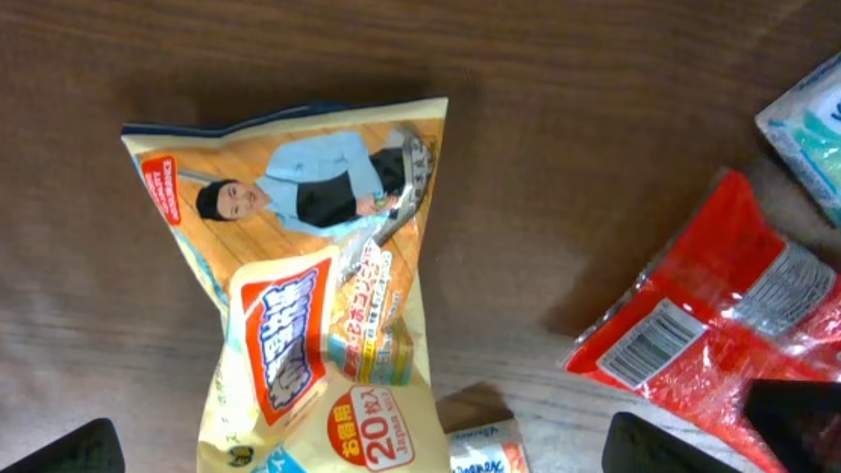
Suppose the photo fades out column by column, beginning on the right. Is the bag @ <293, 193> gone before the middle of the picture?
no

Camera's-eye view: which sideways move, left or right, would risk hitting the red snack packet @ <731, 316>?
right

